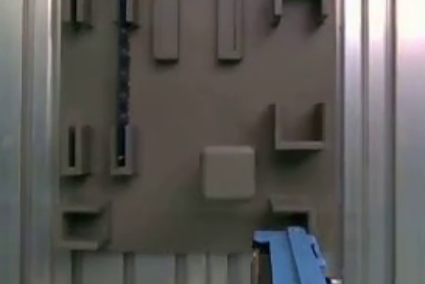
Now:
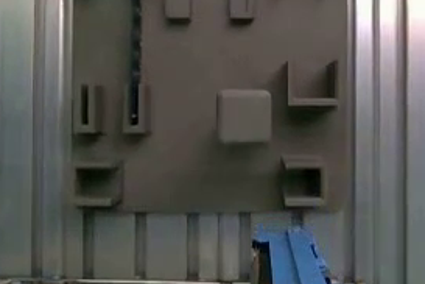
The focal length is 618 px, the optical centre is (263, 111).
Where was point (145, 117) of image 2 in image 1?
[132, 159]
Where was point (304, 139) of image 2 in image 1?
[291, 182]
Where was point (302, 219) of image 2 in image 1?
hidden
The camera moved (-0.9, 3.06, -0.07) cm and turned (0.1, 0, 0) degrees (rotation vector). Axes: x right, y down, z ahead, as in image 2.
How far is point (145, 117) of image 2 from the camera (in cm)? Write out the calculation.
Same point in image 1: (132, 159)
Lens distortion: small
With the camera's turn undone = (132, 159) rotated by (-0.1, 0, 0) degrees = (132, 160)
Parallax in y = 160 − 117 = 43 px
Pixels from centre = 160 − 111 = 49 px
Depth = (focal length × move down − pixels from centre × move ahead) / parallax = (618 × 3.06 − 49 × (-0.07)) / 43 = (1891.08 − (-3.43)) / 43 = 1894.51 / 43 = 44.1 cm
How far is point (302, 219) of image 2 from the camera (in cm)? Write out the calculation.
Same point in image 1: hidden, so can't triangulate
Depth by eye ≈ 46.9 cm
